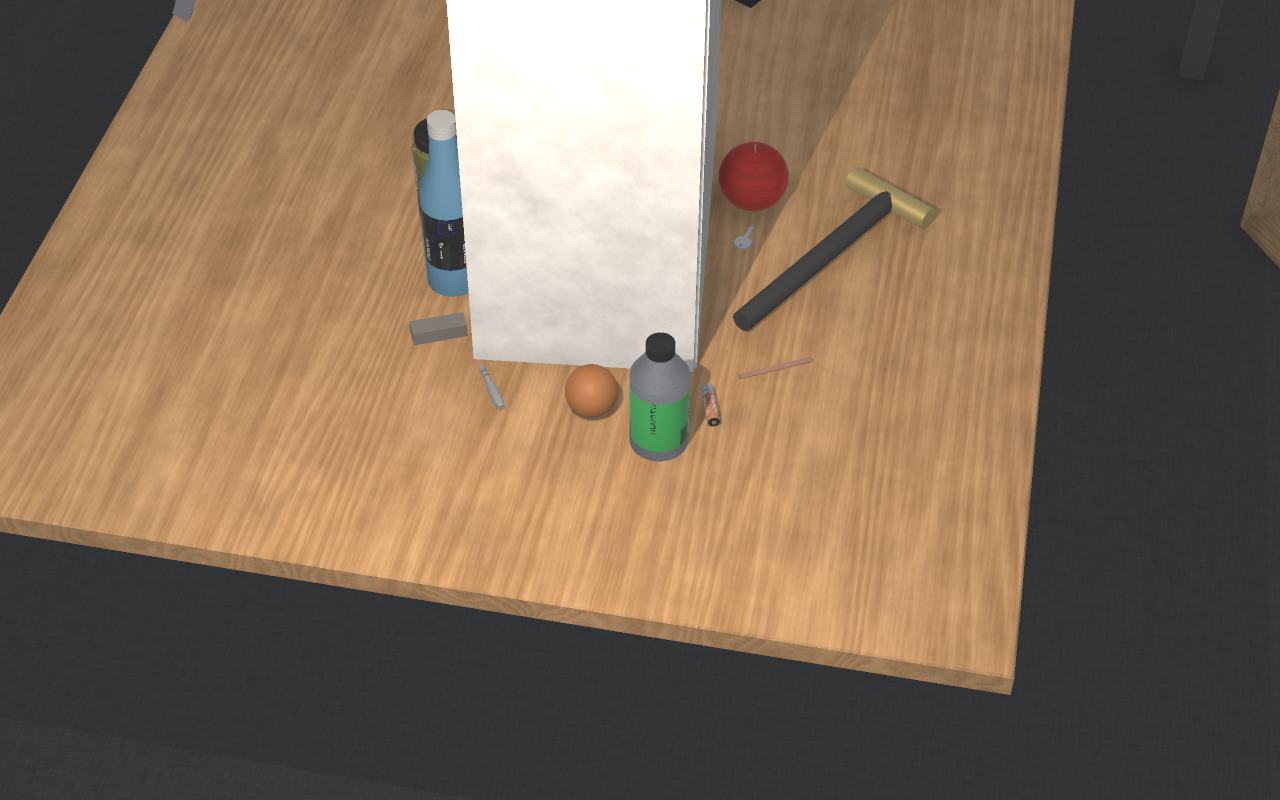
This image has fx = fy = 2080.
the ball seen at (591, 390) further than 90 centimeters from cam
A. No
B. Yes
B
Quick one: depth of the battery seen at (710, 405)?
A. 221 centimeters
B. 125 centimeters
A
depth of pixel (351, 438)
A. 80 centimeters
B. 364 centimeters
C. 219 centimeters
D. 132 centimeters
C
